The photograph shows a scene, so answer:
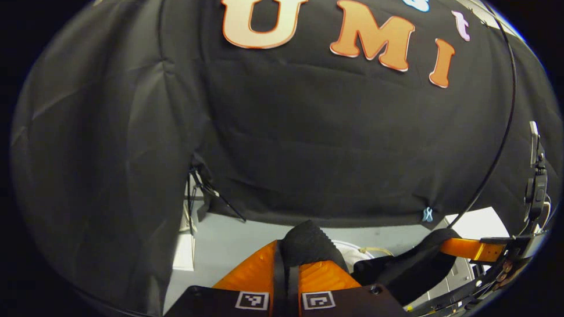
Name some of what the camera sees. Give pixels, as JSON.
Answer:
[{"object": "hamper", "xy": [347, 248]}, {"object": "black garment", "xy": [305, 241]}]

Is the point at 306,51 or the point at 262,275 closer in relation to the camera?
the point at 262,275

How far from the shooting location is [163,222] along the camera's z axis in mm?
740

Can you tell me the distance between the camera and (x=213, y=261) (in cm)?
86.1

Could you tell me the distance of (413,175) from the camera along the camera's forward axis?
929 millimetres

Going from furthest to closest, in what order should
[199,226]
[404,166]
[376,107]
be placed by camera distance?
1. [199,226]
2. [404,166]
3. [376,107]

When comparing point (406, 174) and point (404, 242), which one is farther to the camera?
point (404, 242)

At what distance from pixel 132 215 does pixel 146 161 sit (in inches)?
10.71

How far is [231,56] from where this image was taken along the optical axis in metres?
0.63

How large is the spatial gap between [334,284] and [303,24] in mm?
811

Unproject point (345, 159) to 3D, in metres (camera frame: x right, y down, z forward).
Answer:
(0.314, 0.005, 0.879)

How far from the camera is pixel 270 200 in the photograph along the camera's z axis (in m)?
1.10

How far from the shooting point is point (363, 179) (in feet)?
3.14

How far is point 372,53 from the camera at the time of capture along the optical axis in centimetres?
56.1

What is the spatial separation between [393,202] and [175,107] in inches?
56.61

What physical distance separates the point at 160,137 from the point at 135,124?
16.1 cm

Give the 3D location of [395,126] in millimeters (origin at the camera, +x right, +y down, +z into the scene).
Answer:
(535, -169, 749)

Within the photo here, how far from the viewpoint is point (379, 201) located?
1.07m
